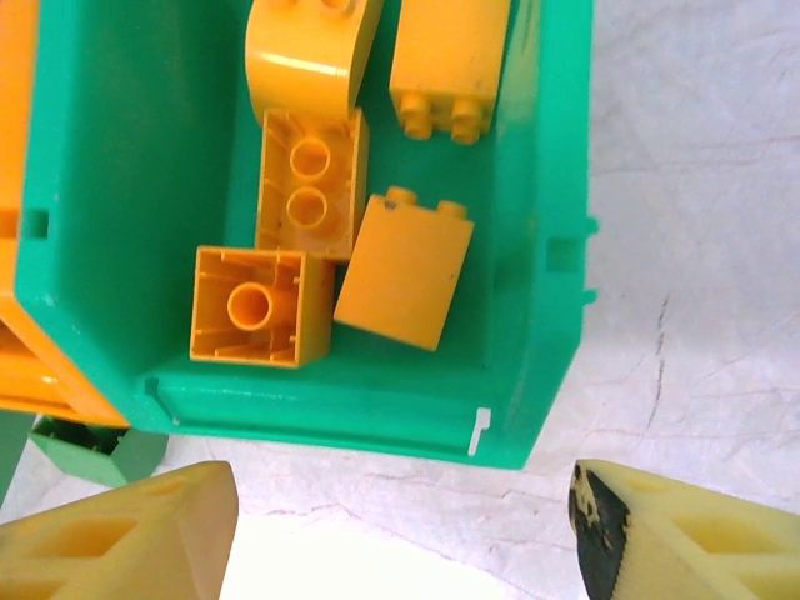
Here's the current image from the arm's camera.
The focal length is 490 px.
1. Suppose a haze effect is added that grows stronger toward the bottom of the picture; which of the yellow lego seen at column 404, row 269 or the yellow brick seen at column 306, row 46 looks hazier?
the yellow lego
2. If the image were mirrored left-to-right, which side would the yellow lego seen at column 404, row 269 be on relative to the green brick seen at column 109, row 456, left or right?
left
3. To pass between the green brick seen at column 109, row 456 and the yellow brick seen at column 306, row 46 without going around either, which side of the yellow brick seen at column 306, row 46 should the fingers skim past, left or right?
left
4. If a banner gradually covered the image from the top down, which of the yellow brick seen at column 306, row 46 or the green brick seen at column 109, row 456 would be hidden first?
the yellow brick
